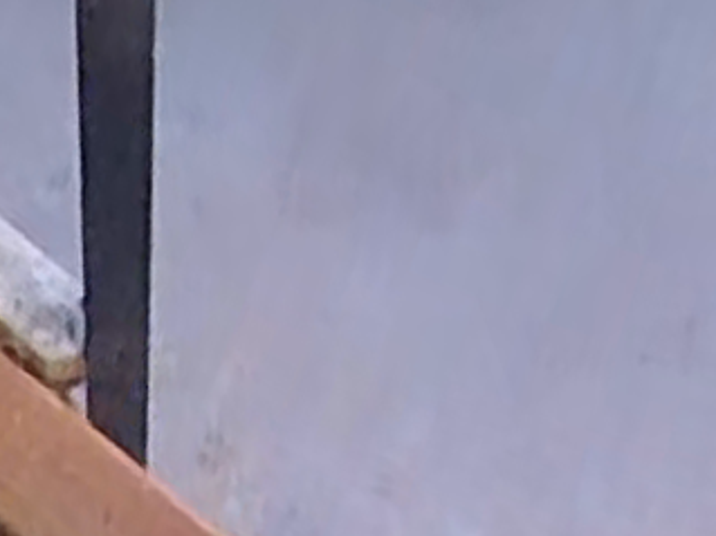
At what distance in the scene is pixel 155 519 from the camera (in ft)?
2.47

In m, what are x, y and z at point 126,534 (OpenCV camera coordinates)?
(-0.111, 0.128, 0.751)

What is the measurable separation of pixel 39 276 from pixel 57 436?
130mm

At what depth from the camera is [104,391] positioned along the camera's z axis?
851 millimetres

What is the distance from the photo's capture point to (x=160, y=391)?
229.8 centimetres

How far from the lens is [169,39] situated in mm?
2449

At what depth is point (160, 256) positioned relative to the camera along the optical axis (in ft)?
7.92

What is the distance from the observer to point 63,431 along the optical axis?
0.79 metres

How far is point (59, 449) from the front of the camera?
0.78 metres

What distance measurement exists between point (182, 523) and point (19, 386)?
0.13m

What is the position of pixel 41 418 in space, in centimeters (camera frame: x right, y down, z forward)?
(-16.2, 7.7, 80.0)

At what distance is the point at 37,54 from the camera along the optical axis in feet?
3.44

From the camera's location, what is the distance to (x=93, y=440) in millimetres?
782

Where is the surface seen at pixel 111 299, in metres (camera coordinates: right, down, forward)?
(-0.132, 0.017, 0.835)
